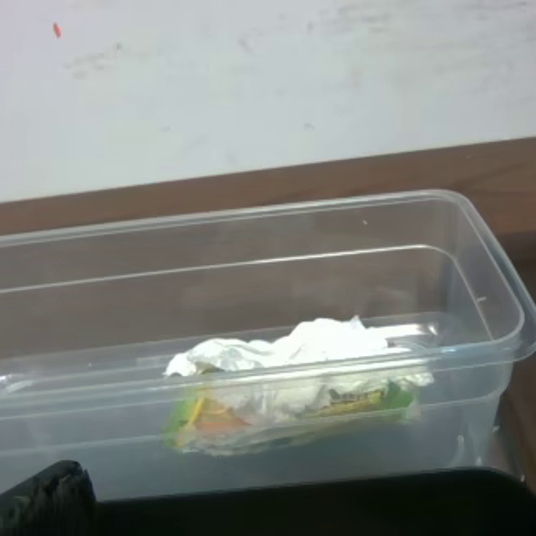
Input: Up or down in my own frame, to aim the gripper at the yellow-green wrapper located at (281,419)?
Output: down
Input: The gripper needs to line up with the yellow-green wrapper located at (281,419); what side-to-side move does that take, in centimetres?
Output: 1.5 centimetres left
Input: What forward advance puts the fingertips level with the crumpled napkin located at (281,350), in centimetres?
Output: around 17.8 centimetres
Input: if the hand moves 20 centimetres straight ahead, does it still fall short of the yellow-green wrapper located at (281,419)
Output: no
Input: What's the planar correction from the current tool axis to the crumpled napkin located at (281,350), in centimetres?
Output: 2.0 centimetres left, 8.2 centimetres down
